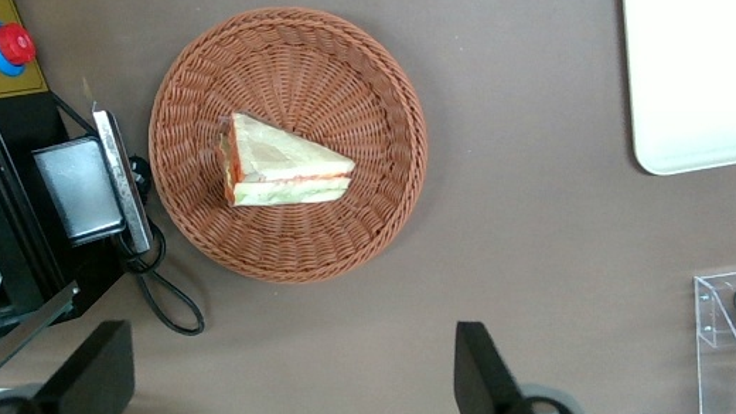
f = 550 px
> Would a 0.4 m slot accommodate the basket widthwise?
Yes.
> Please report the distance between the lens and the tray.
0.588 m.
> What's the camera's distance to the sandwich?
0.533 m.
> How far is the basket from me, looking through this camera?
0.593 m.
